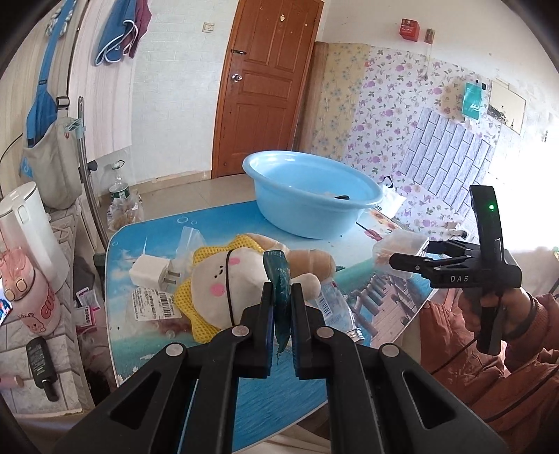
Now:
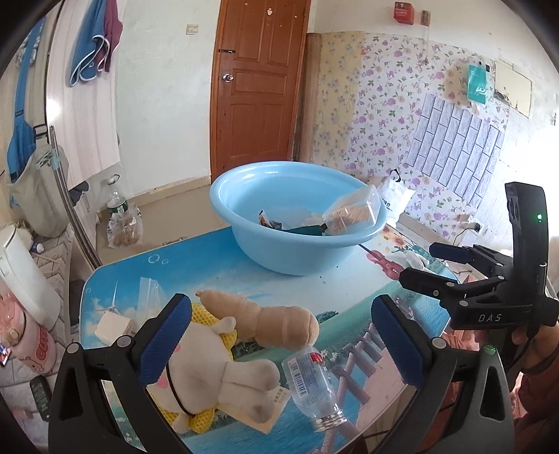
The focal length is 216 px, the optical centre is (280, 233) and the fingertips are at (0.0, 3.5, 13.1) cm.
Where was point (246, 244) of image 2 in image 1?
[270, 209]
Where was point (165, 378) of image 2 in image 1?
[222, 284]
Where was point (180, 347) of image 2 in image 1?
[239, 261]
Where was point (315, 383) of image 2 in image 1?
[338, 304]
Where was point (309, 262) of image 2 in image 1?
[321, 227]
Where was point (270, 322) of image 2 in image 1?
[298, 260]
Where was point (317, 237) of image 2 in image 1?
[334, 199]
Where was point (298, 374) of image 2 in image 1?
[323, 299]
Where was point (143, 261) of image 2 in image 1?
[172, 221]
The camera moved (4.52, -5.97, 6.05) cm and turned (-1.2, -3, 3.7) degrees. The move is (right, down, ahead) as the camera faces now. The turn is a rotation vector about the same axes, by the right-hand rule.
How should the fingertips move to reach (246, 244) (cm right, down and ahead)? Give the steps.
Same point in image 1: (270, 209)
Lens distortion: small
With the camera's turn undone = (270, 209) rotated by (1.2, 3, -3.7) degrees = (280, 205)
Parallax in y = 205 - 244 = -39 px
Pixels from centre = 205 - 233 = -28 px
Depth = (focal length * move down - pixels from centre * move ahead) / parallax = (216 * (-5.97) - (-28) * 6.05) / (-39) = (-1289.52 - (-169.4)) / (-39) = -1120.12 / (-39) = 28.7 cm
Right of the camera = (x - centre x) * depth / focal length = (246 - 280) * 28.7 / 216 = -4.5 cm
Down from the camera = (y - centre y) * depth / focal length = (244 - 233) * 28.7 / 216 = 1.5 cm
From the fingertips = (right, down, depth) - fingertips = (-4.5, 1.5, 28.7) - (0.0, 3.5, 13.1) = (-4.5, -2.0, 15.6) cm
Would the fingertips close on that exact spot? no
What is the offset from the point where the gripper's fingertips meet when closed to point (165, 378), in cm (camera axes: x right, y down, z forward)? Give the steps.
Same point in image 1: (222, 284)
Lens distortion: too large to triangulate
Estimated depth ≈ 11.3 cm
Right of the camera ≈ -8.4 cm
Down from the camera ≈ 10.4 cm
From the fingertips = (right, down, depth) - fingertips = (-8.4, 10.4, 11.3) - (0.0, 3.5, 13.1) = (-8.4, 6.9, -1.8) cm
Would the fingertips close on that exact spot? no
